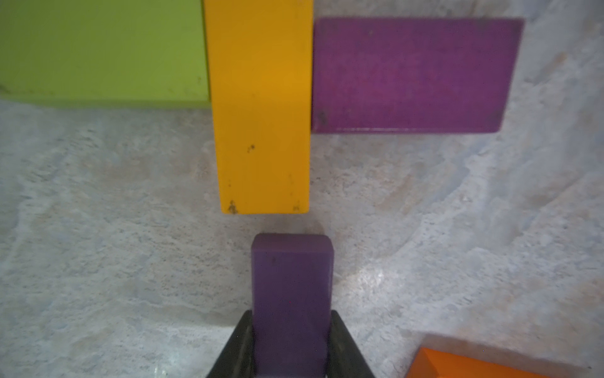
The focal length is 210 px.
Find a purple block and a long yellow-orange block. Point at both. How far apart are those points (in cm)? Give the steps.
Purple block: pixel (405, 75), depth ≈ 6.1 cm
Long yellow-orange block: pixel (259, 33), depth ≈ 5.6 cm
Difference in the image plane ≈ 4.2 cm
Depth difference = 6.1 - 5.6 = 0.5 cm
Total distance = √(difference in the image plane² + depth difference²) = √(4.2² + 0.5²) = 4.2 cm
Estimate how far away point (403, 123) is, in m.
0.064
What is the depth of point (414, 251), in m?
0.088
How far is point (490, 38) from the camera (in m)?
0.058
